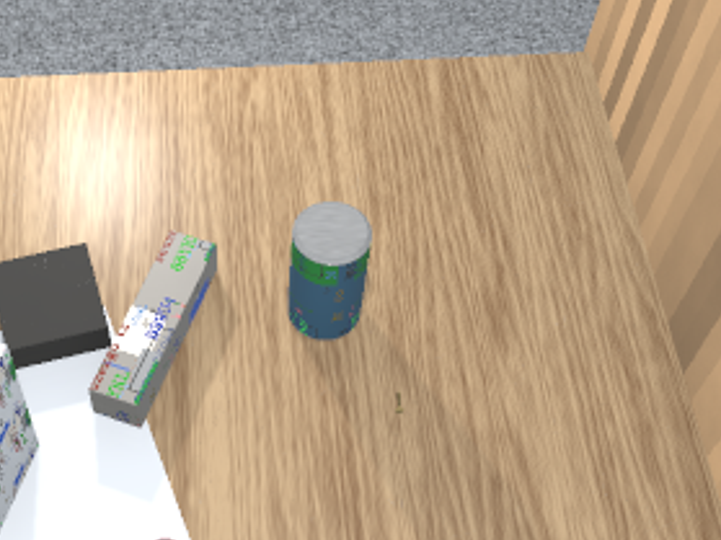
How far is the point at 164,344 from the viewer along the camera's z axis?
0.982m

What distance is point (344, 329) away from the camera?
1041 mm

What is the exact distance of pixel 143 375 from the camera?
3.157 feet

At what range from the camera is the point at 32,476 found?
3.090 ft

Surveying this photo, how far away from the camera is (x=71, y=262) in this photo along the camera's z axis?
1.033 metres

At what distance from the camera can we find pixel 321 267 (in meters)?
0.957

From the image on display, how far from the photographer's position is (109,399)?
0.952 m

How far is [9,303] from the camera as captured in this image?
3.286 feet
